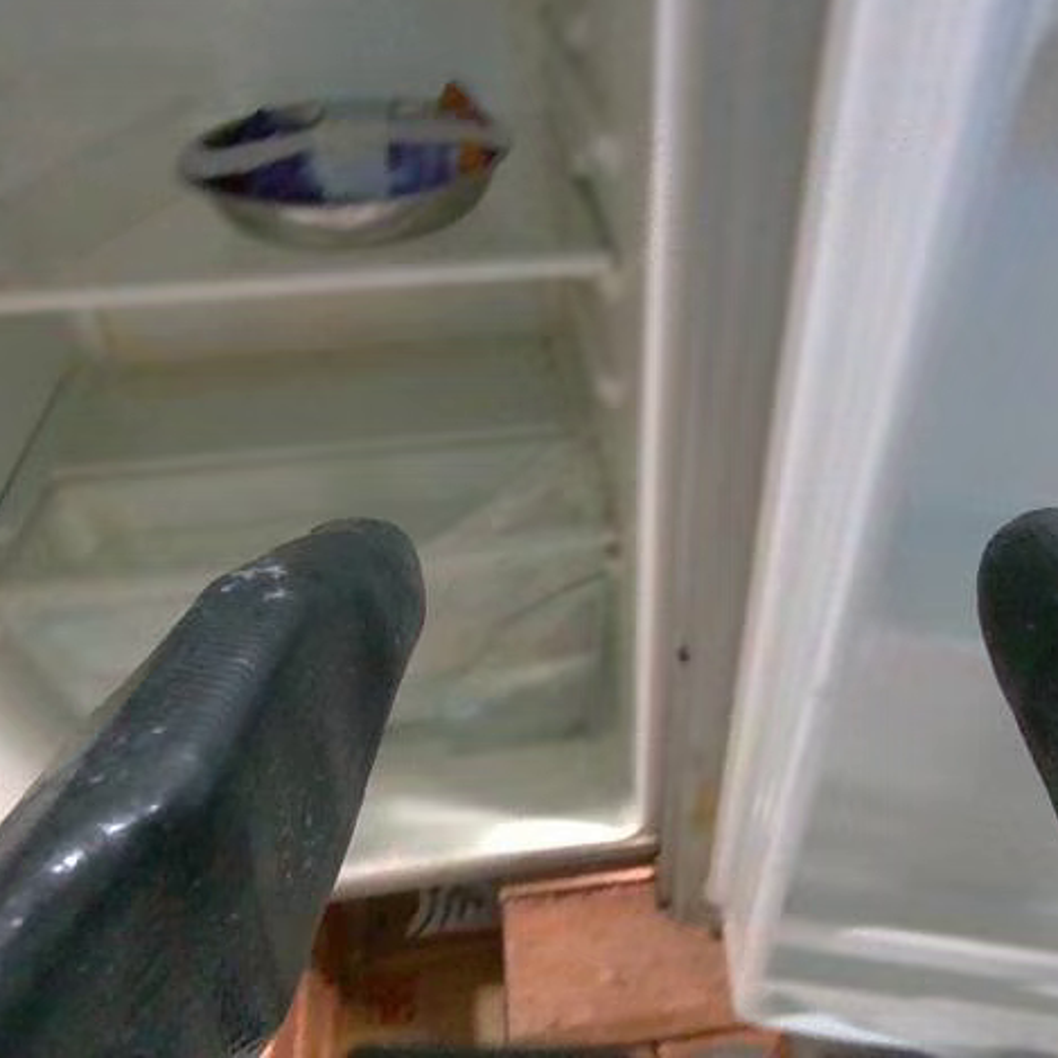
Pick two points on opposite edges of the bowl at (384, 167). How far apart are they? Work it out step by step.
Actual size ≈ 15.0 cm
Opposite edges: (202, 192), (506, 151)
Size in the image = √((506 − 202)² + (192 − 151)²) = 307 px
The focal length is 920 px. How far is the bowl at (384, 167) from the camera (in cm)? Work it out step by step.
Depth = focal length × actual size ÷ size in the image = 920 × 15.0 ÷ 307 = 45.0 cm
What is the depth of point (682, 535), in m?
0.430
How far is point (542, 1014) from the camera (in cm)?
63.8
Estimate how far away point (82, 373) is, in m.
0.692
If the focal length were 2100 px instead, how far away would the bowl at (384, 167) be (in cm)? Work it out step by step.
Depth = focal length × actual size ÷ size in the image = 2100 × 15.0 ÷ 307 = 102.6 cm
